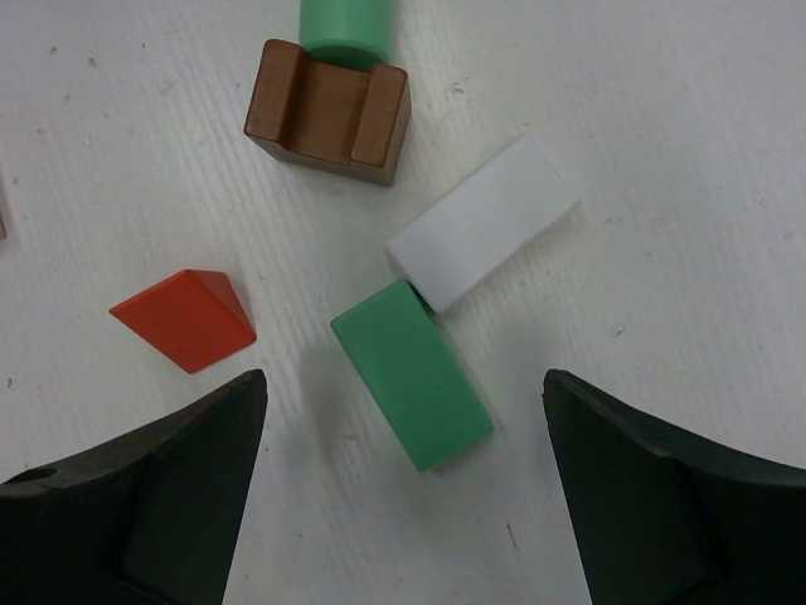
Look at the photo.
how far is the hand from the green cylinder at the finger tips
10.4 cm.
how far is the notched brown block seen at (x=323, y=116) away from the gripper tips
8.3 cm.
